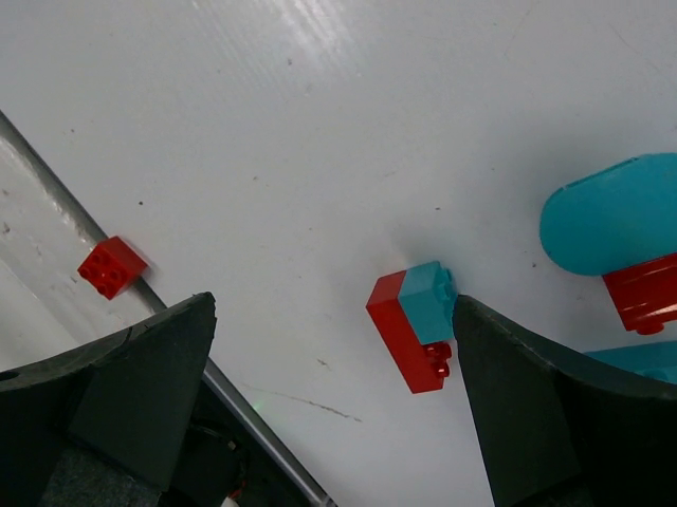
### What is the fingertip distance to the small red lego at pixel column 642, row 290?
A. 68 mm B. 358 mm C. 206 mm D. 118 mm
D

